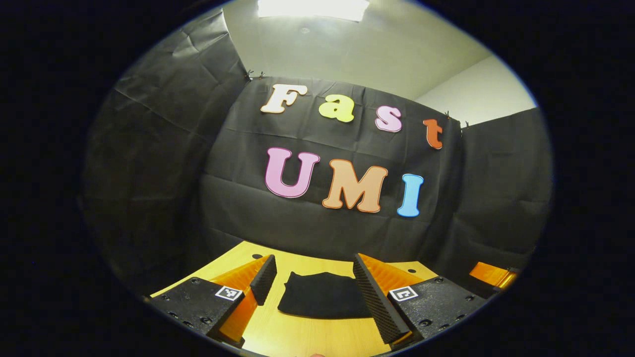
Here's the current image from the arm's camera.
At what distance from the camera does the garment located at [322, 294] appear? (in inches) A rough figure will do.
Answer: 15
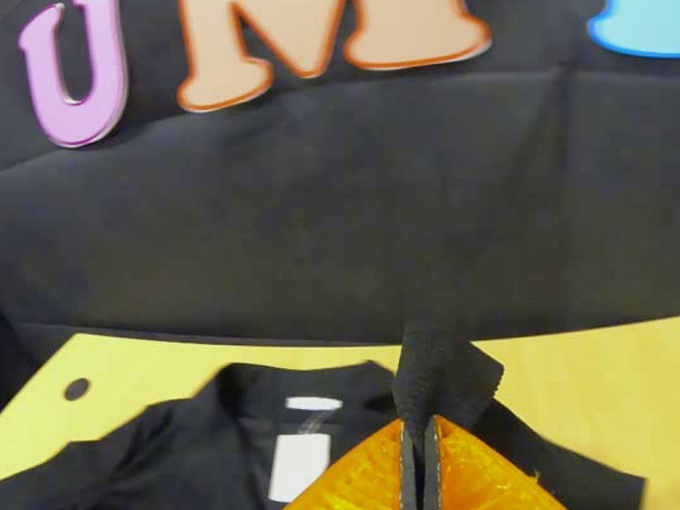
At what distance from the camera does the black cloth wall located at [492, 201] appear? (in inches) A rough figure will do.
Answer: 16
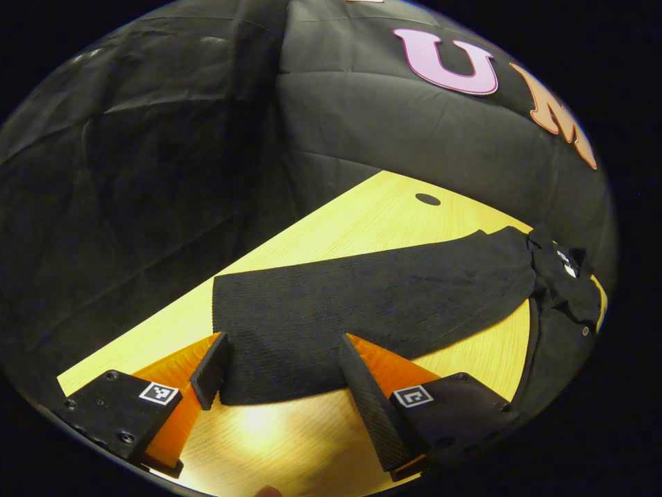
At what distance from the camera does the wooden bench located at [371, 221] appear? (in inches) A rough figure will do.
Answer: 11
